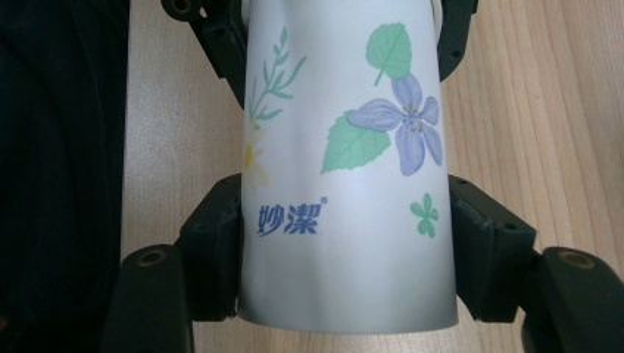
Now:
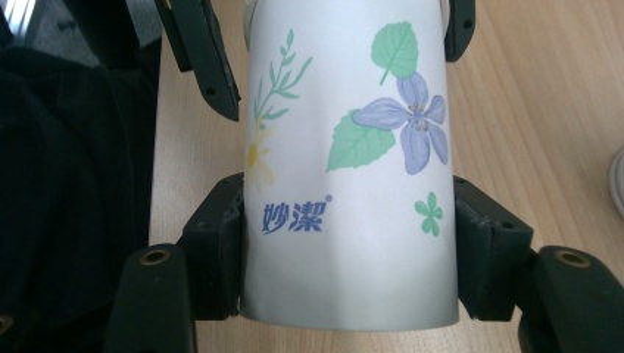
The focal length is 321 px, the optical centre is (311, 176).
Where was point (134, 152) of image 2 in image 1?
[104, 93]
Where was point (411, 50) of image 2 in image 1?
moved
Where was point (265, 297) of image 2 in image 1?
moved
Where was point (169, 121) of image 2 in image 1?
[145, 61]
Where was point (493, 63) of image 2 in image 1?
[545, 17]
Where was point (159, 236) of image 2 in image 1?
[135, 206]
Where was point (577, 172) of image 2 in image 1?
[621, 158]
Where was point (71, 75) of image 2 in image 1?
out of view
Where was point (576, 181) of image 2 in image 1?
[617, 168]
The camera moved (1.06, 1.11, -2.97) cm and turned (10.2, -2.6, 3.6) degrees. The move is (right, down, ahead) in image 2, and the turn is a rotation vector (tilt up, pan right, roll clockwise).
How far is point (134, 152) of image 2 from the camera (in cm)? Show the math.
Same point in image 1: (104, 93)
Lens distortion: small
Without the rotation = (104, 93) rotated by (-10.2, 2.6, -3.6) degrees = (126, 165)
Disparity in y = 165 − 152 = 13 px
Pixels from centre = 165 − 176 = -11 px
Depth = (focal length × move down − pixels from centre × move ahead) ÷ disparity = (321 × 1.11 − (-11) × (-2.97)) ÷ 13 = (356.31 − 32.67) ÷ 13 = 323.64 ÷ 13 = 24.9 cm
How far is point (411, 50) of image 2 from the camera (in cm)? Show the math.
Same point in image 1: it moved, so can't triangulate
Depth by eye ≈ 6.8 cm
